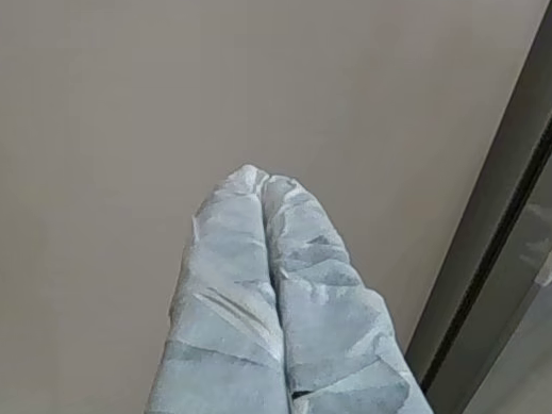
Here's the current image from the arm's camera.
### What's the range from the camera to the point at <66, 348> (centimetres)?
29.8

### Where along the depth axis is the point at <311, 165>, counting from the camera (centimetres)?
37.4

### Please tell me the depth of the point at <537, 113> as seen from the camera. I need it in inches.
23.7

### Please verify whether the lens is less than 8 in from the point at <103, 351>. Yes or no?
No.

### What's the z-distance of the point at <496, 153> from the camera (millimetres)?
648

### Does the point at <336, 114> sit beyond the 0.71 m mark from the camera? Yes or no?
No.

